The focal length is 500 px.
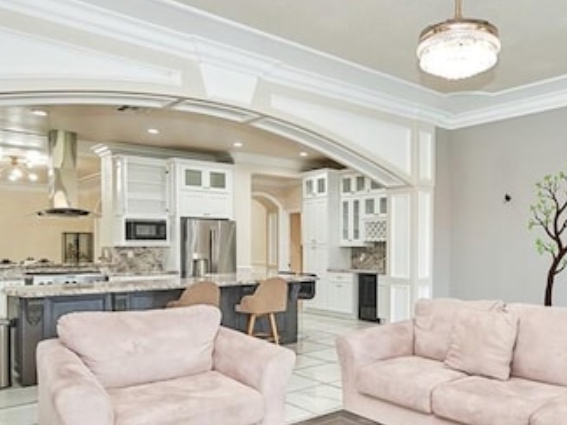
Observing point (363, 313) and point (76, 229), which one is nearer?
point (363, 313)

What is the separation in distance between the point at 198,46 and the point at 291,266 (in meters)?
8.03

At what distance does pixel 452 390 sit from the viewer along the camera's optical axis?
2708mm

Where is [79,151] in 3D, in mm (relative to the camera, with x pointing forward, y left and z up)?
(8797, 3245, 957)

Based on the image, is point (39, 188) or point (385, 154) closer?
point (385, 154)

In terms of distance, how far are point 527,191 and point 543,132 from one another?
670mm

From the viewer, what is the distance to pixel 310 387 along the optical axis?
442 cm

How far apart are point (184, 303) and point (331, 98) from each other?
2.62 m

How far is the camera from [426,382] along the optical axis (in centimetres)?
289

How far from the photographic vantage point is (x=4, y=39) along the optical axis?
3.54 m

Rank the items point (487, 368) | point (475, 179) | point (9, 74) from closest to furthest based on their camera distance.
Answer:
point (487, 368) < point (9, 74) < point (475, 179)

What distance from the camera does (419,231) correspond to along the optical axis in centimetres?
580

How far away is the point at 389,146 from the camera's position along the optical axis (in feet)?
18.4

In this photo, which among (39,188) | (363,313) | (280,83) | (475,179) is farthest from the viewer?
(39,188)

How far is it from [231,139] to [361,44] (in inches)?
143

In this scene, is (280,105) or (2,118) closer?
(280,105)

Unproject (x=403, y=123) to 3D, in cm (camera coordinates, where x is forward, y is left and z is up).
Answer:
(577, -142, 102)

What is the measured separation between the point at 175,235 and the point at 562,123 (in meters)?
5.67

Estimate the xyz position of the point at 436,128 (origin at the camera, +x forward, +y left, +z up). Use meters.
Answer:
(6.15, -1.94, 1.04)

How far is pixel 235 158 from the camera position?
8931 mm

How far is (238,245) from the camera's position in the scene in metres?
8.76

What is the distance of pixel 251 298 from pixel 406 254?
6.28ft

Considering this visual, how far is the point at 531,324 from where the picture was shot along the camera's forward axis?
2958 millimetres
